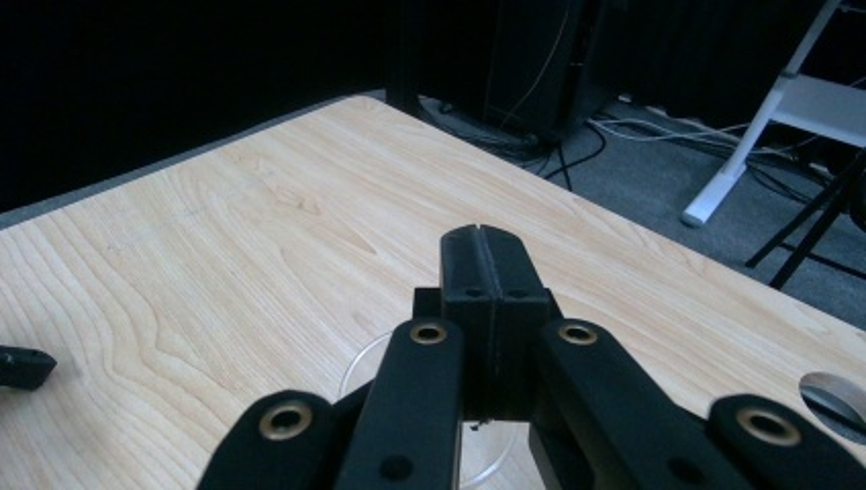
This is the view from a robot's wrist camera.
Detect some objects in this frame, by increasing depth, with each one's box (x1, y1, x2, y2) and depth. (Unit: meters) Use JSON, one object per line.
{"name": "black metal stand", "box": [200, 227, 866, 490], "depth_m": 0.101}
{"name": "black metal stand", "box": [745, 151, 866, 290], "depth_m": 0.828}
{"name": "white metal stand", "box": [680, 0, 866, 227], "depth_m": 1.334}

